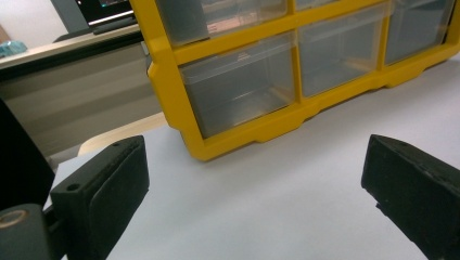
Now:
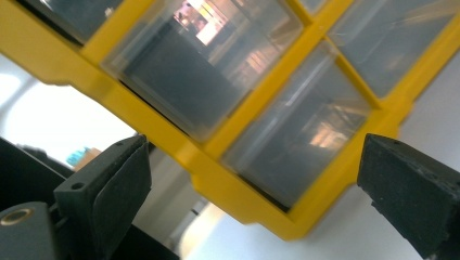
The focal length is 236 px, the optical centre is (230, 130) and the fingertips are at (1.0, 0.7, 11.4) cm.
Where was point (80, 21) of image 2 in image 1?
out of view
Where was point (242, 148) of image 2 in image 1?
[200, 69]
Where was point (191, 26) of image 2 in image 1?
out of view
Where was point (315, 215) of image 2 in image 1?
[221, 149]
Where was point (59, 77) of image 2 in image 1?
out of view
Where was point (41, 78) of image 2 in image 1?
out of view
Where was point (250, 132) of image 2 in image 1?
[211, 61]
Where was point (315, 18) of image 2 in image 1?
[296, 12]
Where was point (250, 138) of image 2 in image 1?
[210, 65]
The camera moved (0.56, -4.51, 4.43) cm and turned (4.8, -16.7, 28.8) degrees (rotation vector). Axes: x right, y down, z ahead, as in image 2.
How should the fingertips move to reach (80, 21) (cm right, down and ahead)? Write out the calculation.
In image 1: out of view, so can't triangulate
Depth by eye ≈ 13.1 cm
Right of the camera = (x - centre x) × depth / focal length = (80 - 230) × 13.1 / 236 = -8.3 cm
Down from the camera = (y - centre y) × depth / focal length = (21 - 130) × 13.1 / 236 = -6.1 cm
From the fingertips = (right, down, depth) - fingertips = (-8.3, -6.1, 13.1) - (1.0, 0.7, 11.4) = (-9.3, -6.8, 1.7) cm
Is that point where the fingertips would close? no
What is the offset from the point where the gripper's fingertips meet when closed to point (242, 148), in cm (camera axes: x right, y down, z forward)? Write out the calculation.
In image 1: (200, 69)
Lens distortion: small
Corrected for the turn = (200, 69) rotated by (-4.8, 16.7, -28.8) degrees = (246, 94)
Disparity in y = 94 - 148 = -54 px
Pixels from centre = 94 - 130 = -36 px
Depth = (focal length × move down - pixels from centre × move ahead) / disparity = (236 × (-4.51) - (-36) × 4.43) / (-54) = (-1064.36 - (-159.48)) / (-54) = -904.88 / (-54) = 16.8 cm
Right of the camera = (x - centre x) × depth / focal length = (242 - 230) × 16.8 / 236 = 0.9 cm
Down from the camera = (y - centre y) × depth / focal length = (148 - 130) × 16.8 / 236 = 1.3 cm
From the fingertips = (right, down, depth) - fingertips = (0.9, 1.3, 16.8) - (1.0, 0.7, 11.4) = (-0.1, 0.6, 5.4) cm
Is that point where the fingertips would close? no
